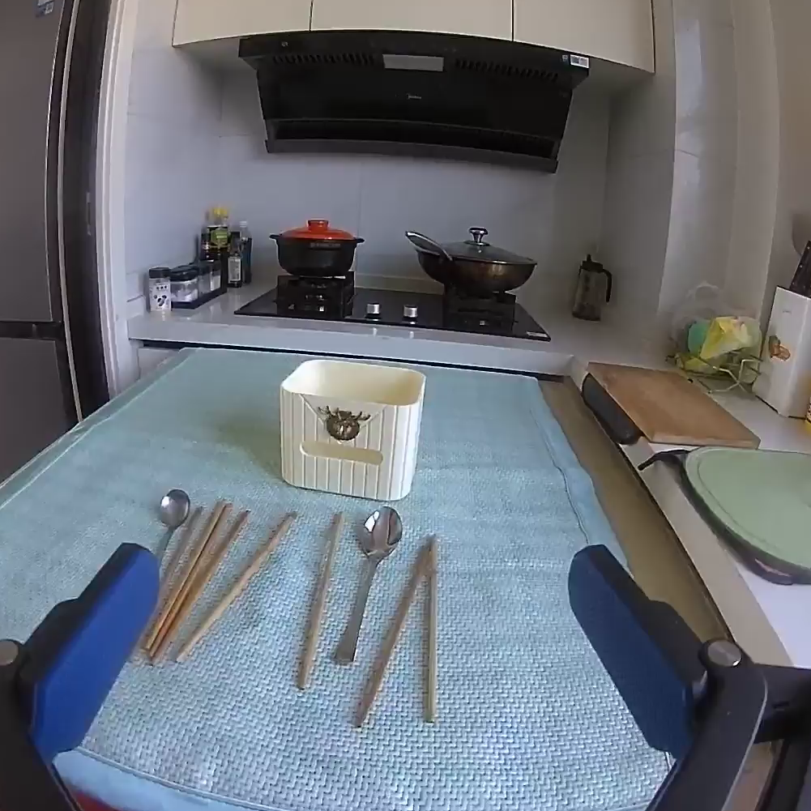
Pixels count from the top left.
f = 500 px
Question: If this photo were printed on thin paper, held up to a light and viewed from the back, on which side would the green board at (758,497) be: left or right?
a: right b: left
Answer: b

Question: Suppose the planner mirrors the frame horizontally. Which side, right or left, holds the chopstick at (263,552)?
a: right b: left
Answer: a

